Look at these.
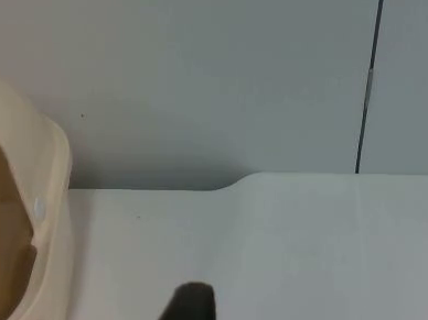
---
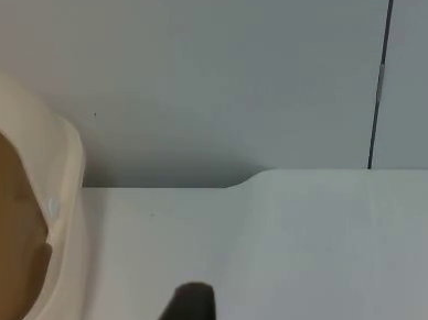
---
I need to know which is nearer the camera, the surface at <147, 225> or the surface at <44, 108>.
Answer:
the surface at <44, 108>
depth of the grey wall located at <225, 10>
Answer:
about 0.594 m
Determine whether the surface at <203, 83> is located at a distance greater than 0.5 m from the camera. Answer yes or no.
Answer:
yes
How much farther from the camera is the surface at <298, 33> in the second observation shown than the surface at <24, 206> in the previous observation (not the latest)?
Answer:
0.104 m
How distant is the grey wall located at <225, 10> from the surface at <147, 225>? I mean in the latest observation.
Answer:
about 0.242 m
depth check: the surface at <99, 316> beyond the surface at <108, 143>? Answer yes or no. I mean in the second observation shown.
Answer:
no
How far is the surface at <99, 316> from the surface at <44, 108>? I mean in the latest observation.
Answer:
about 0.199 m
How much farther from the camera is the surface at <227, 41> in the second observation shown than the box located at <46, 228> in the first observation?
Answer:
0.098 m
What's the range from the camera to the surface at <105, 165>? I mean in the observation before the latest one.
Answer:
about 0.754 m
